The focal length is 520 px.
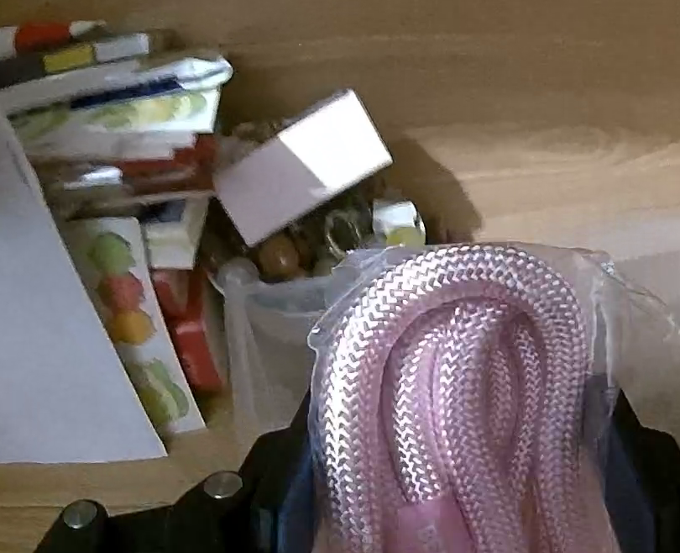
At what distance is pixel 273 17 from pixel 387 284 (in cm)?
18.9

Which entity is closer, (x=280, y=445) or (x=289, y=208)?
(x=280, y=445)

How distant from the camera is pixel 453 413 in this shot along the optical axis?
3.79 inches

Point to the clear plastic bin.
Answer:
(266, 334)

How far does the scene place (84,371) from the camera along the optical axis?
184 mm

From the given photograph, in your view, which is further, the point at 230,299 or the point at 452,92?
the point at 452,92

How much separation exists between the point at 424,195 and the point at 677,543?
26.6cm

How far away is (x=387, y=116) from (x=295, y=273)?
111mm

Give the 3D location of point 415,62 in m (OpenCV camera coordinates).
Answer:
(0.036, -0.114, 0.257)

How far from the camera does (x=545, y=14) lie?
9.64 inches

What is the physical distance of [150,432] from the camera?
211mm

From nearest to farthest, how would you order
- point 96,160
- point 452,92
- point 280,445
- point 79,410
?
point 280,445, point 96,160, point 79,410, point 452,92

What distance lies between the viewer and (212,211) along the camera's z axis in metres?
0.221

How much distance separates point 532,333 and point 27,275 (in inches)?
6.15

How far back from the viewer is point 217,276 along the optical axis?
22.0cm

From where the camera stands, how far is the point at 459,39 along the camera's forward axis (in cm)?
25.1

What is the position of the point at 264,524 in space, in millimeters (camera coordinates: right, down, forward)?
(-14, 39, 76)

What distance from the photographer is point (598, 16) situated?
0.247 meters
